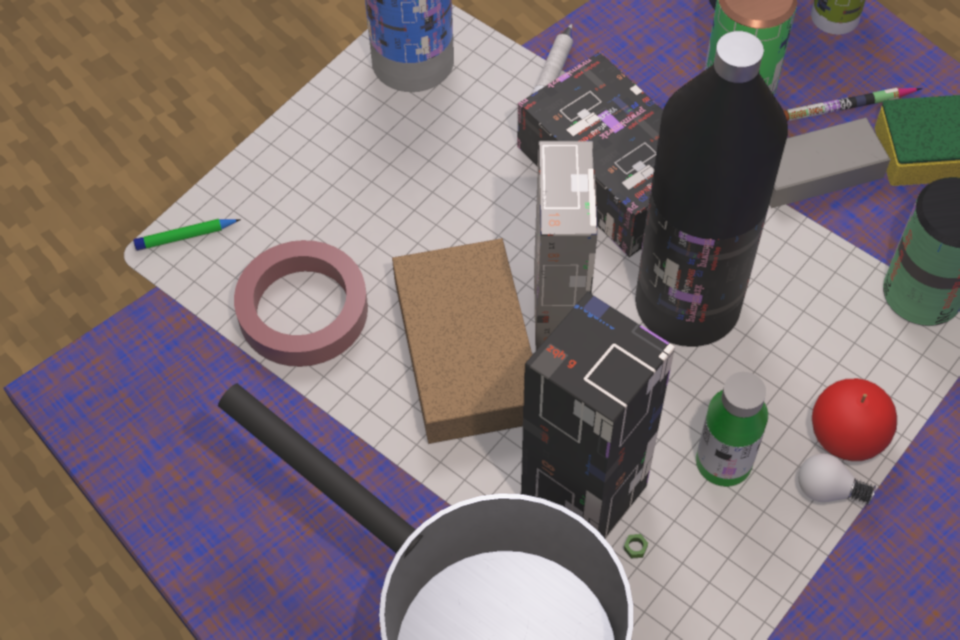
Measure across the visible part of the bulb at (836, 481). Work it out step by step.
Real span ≈ 3.1 cm
Edge pixels: (835, 500), (838, 459)
Apparent span = sqrt((838 - 835)^2 + (500 - 459)^2) = 41 px
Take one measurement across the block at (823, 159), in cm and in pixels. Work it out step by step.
Real span ≈ 5.4 cm
Edge pixels: (816, 131), (832, 191)
Apparent span = sqrt((832 - 816)^2 + (191 - 131)^2) = 62 px
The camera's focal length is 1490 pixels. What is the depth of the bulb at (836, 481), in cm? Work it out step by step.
Distance = focal length * real span / apparent span = 1490 * 3.1 / 41 = 112.7 cm
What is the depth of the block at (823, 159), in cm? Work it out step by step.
Distance = focal length * real span / apparent span = 1490 * 5.4 / 62 = 129.8 cm
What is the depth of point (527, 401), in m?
1.00
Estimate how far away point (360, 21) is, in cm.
239.4
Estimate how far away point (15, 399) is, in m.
1.20
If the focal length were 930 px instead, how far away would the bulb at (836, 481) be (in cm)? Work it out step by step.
Distance = focal length * real span / apparent span = 930 * 3.1 / 41 = 70.3 cm
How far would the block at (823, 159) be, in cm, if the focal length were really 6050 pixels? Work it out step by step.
Distance = focal length * real span / apparent span = 6050 * 5.4 / 62 = 526.9 cm
